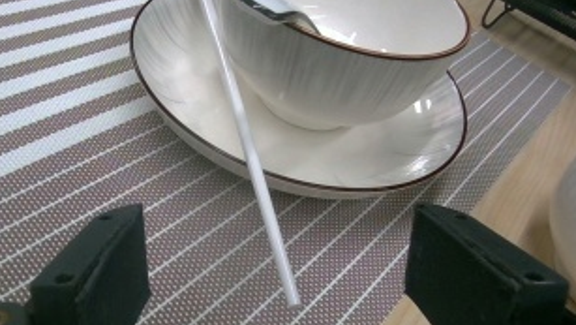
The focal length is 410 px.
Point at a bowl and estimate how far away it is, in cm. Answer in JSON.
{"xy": [336, 77], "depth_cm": 15.8}
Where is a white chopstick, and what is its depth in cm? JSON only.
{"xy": [259, 194], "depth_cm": 14.7}
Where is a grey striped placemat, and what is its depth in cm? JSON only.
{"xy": [8, 138], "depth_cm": 18.5}
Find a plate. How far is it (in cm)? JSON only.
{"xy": [366, 160], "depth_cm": 21.2}
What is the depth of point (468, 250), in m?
0.076
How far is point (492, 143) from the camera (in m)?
0.260
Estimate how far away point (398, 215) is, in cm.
20.6
